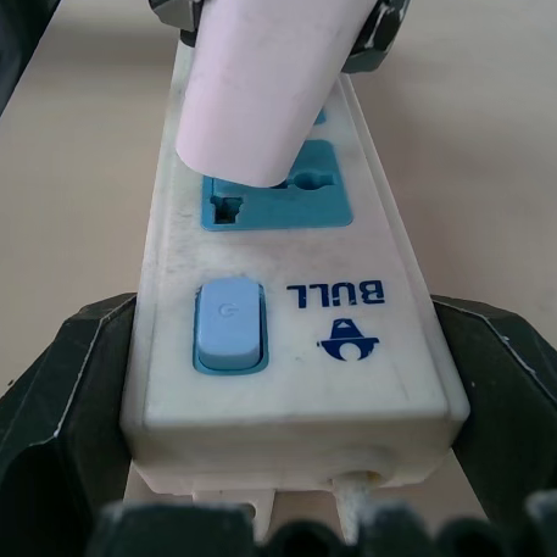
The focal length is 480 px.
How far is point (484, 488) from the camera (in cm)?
7.3
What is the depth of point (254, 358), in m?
0.078
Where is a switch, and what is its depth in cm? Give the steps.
Location: (228, 327)
Endpoints: (194, 326), (265, 326)
Apparent size = 265 - 194 = 71 px
Physical size ≈ 1.2 cm
Depth = focal length × physical size / apparent size = 480 × 1.2 / 71 = 8.1 cm
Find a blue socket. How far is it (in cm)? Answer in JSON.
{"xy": [278, 196], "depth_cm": 10.5}
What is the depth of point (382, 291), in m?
0.087
